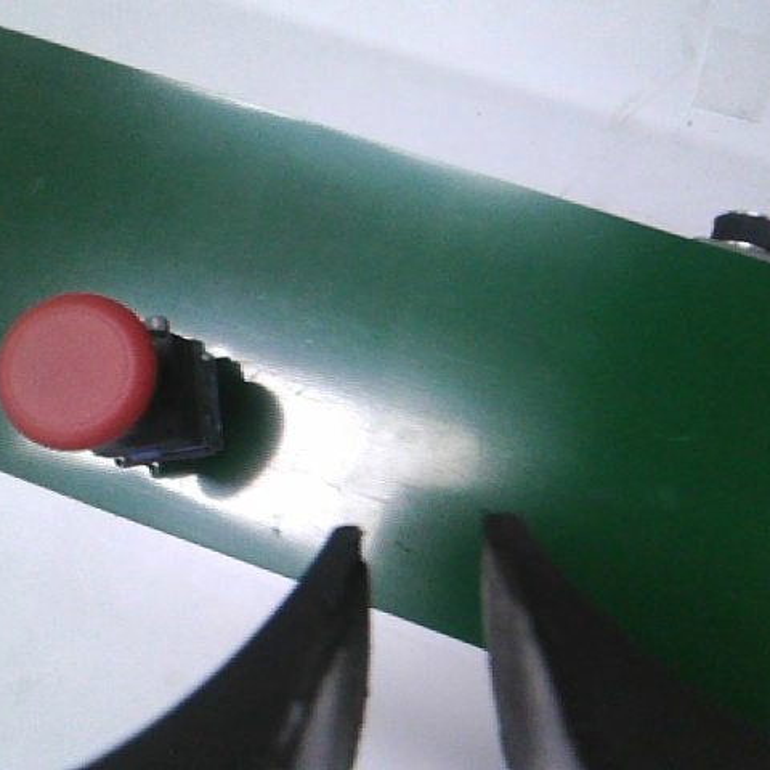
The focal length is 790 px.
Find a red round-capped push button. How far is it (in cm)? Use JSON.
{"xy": [76, 361], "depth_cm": 18.3}
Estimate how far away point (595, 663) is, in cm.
7.9
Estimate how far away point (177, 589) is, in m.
0.32
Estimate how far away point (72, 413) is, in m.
0.18
